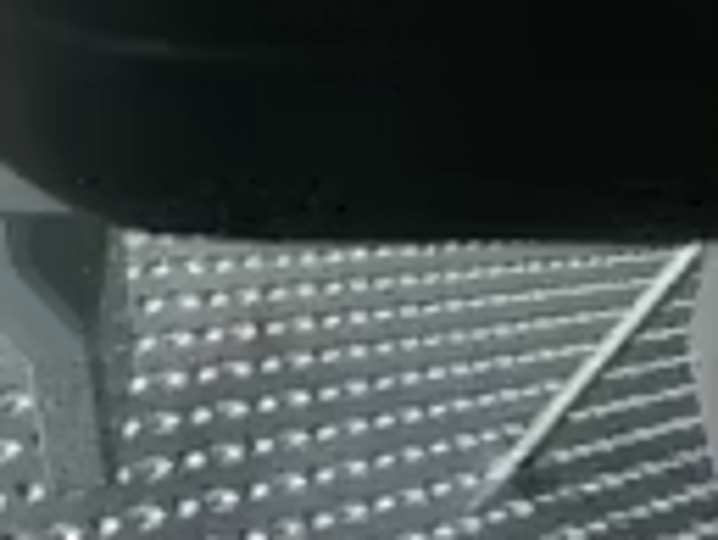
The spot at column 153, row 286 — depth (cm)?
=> 50.3 centimetres
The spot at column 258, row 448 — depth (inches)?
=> 18.6 inches
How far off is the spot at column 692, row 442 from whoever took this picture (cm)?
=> 61.8 centimetres
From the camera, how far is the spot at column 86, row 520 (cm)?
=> 40.5 centimetres
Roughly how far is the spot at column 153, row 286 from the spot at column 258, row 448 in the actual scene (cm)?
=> 6.4 centimetres
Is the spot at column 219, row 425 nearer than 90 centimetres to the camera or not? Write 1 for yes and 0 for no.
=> 1
